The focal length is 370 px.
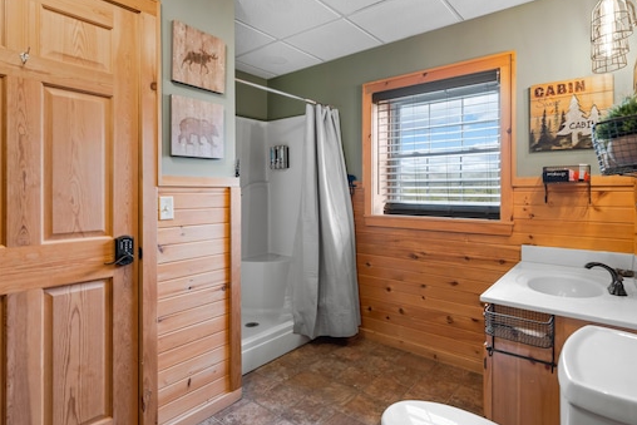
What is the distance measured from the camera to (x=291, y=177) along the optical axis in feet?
11.2

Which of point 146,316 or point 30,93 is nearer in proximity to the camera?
point 30,93

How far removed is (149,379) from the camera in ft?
5.81

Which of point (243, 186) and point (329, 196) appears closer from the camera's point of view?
point (329, 196)

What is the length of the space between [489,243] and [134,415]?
7.29 feet

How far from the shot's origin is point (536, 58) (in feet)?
7.17

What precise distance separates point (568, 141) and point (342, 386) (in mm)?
2016

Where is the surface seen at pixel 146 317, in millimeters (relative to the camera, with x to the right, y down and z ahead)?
(-808, 496, 1757)

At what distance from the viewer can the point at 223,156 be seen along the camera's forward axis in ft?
6.81

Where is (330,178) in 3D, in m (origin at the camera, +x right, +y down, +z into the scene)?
(0.10, -0.27, 2.90)

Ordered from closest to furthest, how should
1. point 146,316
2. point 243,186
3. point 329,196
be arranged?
point 146,316 < point 329,196 < point 243,186

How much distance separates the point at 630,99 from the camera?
37.0 inches

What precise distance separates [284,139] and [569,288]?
251cm

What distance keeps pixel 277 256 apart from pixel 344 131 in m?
1.32

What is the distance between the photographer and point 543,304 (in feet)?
4.79

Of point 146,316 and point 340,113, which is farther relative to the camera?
point 340,113

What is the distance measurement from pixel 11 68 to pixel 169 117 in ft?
1.95

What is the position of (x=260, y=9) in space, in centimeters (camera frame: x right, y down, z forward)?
(-36, -129, 232)

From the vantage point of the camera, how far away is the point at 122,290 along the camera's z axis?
1710 millimetres

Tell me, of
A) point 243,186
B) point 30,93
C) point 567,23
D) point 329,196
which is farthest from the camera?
point 243,186

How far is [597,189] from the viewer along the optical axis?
1.98 metres

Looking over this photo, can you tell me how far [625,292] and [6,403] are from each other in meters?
2.57

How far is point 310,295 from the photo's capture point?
2865 millimetres
